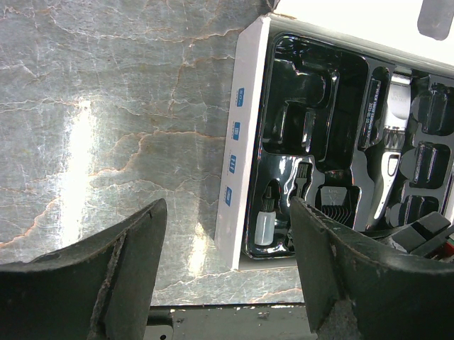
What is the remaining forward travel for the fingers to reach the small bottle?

46 mm

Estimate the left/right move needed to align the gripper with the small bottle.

right: 34 mm

